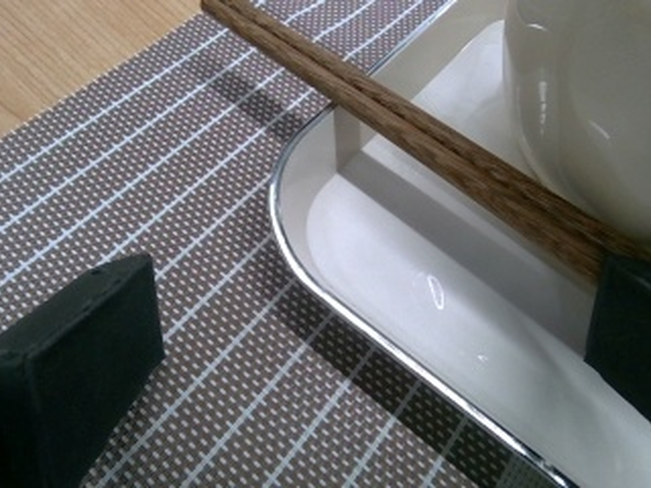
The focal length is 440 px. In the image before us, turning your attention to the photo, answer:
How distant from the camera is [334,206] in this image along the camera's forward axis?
0.389 ft

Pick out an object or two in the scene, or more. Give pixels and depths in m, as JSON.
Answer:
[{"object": "chopsticks", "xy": [411, 131], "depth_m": 0.105}, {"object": "white tray", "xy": [350, 253], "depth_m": 0.113}]

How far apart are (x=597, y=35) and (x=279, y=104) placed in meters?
0.088

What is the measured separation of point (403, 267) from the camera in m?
0.113

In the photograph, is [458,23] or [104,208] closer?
[104,208]

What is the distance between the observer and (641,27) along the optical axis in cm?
6.4

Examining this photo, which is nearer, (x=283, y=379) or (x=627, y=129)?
(x=627, y=129)

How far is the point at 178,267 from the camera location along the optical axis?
0.361ft

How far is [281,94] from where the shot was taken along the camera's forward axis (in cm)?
13.8

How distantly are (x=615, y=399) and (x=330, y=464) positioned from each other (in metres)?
0.068

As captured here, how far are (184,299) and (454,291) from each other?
67 millimetres

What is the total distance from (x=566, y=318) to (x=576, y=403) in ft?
0.068

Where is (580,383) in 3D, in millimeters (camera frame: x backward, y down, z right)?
(-103, 33, 60)

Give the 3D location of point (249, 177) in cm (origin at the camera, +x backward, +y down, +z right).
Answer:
(-12.3, -1.8, -2.1)

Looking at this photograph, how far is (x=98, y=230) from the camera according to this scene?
11.3 cm

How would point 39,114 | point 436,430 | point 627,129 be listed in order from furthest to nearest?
1. point 39,114
2. point 436,430
3. point 627,129

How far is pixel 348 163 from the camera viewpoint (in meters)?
0.125

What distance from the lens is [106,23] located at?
147 millimetres
